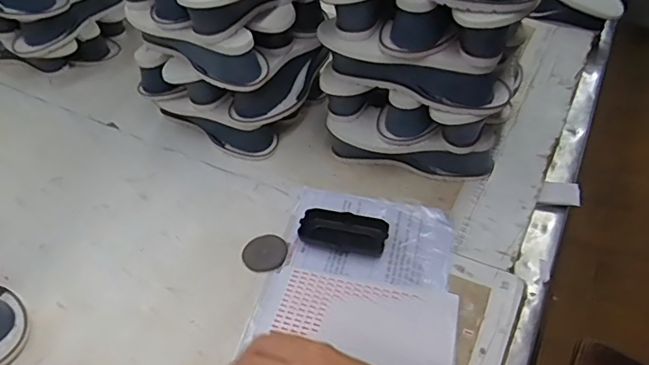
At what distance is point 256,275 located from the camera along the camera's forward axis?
2.063ft

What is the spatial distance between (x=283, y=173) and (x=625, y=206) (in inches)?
59.75

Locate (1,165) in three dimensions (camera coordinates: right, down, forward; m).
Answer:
(-0.505, -0.026, 0.796)

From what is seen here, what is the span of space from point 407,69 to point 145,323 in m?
0.43

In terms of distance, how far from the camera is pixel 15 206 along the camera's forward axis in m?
0.74

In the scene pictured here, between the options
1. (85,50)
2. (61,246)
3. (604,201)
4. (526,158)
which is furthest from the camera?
(604,201)

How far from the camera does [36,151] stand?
81.7 cm

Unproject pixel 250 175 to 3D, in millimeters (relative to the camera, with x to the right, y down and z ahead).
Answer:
(-110, -10, 761)

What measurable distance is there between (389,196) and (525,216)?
17.9 cm

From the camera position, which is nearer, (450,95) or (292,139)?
(450,95)

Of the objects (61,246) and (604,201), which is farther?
(604,201)

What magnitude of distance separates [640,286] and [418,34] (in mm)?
1288

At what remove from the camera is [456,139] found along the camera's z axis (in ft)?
2.20

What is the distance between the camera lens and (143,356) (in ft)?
1.85

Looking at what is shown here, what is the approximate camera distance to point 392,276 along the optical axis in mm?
614

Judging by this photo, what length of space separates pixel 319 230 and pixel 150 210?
0.25m

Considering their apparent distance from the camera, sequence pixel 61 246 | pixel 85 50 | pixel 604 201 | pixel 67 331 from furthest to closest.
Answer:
pixel 604 201
pixel 85 50
pixel 61 246
pixel 67 331

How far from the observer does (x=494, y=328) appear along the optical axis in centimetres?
55.8

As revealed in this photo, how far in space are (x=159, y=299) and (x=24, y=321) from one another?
151 millimetres

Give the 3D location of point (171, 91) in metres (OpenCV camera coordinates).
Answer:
(-0.239, -0.141, 0.794)

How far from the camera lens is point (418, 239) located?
2.131 ft

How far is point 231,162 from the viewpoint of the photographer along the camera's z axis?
2.585 ft

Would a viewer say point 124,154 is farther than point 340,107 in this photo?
Yes
